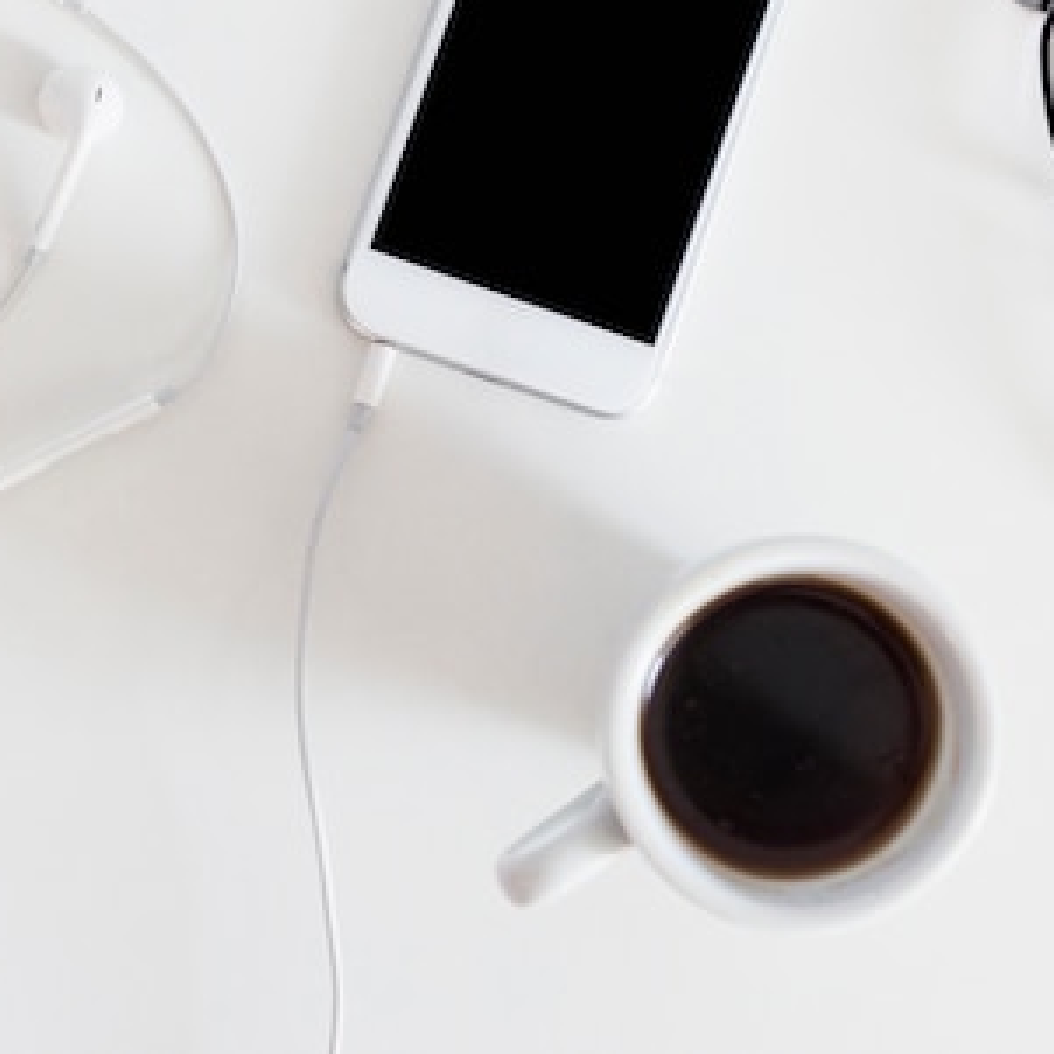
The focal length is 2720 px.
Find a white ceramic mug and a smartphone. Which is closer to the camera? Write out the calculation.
White ceramic mug: at (698, 849), depth ≈ 48.0 cm
Smartphone: at (590, 54), depth ≈ 54.5 cm
Compare the depths: 48.0 < 54.5
Answer: white ceramic mug
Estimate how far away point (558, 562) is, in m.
0.545
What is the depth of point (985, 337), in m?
0.554
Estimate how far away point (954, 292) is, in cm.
55.4
